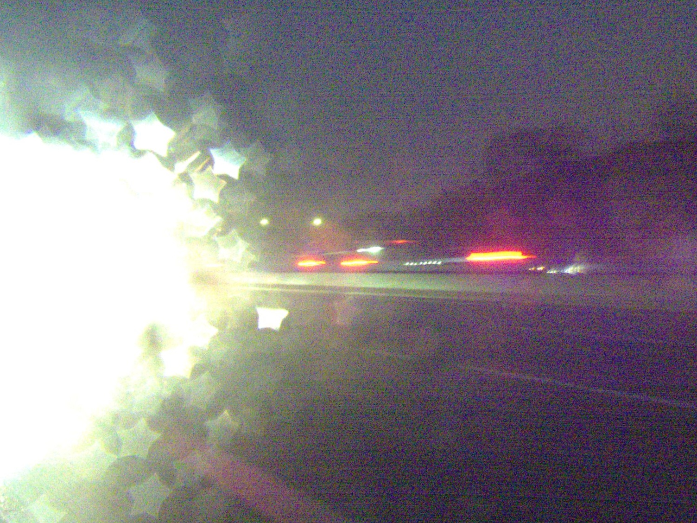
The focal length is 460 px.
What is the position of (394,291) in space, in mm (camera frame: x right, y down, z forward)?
(1891, 1202, 18894)

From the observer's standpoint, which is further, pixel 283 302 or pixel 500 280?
pixel 283 302

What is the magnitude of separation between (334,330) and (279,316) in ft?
11.4

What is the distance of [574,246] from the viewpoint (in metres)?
43.6

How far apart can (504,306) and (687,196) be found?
32.9 m

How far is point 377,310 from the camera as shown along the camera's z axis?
543 inches

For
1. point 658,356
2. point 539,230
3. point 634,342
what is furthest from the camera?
point 539,230

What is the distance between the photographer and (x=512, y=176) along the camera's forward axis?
75925 millimetres

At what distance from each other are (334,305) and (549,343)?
928 cm

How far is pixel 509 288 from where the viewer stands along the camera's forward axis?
50.0 feet

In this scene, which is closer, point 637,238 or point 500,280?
point 500,280

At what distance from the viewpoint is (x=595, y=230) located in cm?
4378

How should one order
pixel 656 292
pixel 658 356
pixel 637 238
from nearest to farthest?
pixel 658 356, pixel 656 292, pixel 637 238

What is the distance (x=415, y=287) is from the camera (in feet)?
59.5

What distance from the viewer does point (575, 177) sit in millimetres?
53210

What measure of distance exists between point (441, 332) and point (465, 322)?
170 cm

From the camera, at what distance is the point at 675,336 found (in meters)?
7.90

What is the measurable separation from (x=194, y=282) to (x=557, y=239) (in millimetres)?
33776

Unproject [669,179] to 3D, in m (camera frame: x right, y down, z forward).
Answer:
(30.58, -7.63, 43.07)

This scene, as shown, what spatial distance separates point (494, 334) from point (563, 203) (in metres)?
46.1

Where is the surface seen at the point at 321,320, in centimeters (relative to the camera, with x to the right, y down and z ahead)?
(-68, 148, 1193)

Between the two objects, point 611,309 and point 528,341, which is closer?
point 528,341

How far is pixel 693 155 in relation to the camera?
40.9 m
